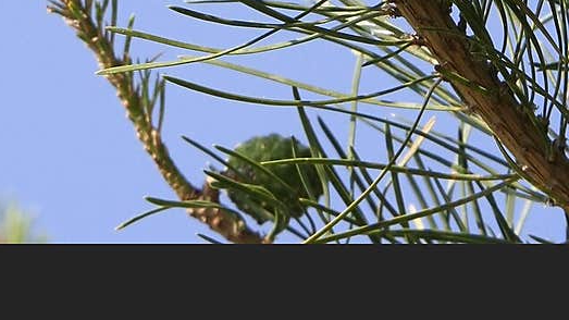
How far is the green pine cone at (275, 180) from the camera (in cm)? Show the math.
Endpoints: (238, 144), (304, 213)
Physical size ≈ 2.1 cm
Size in the image = √((304 - 238)² + (213 - 144)²) = 95 px
Focal length ≈ 8910 px
Depth = focal length × physical size / size in the image = 8910 × 2.1 / 95 = 197.0 cm
